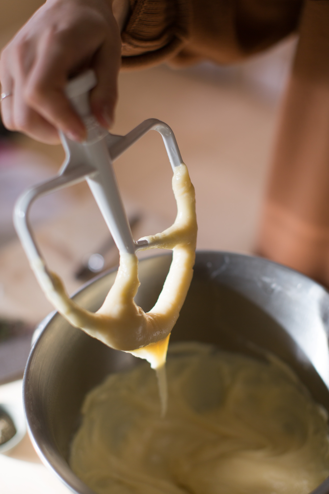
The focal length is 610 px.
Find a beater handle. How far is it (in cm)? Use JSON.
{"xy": [101, 163], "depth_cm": 37.2}
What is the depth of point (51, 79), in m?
0.344
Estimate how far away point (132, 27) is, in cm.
48.6
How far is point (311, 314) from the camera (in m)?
0.515
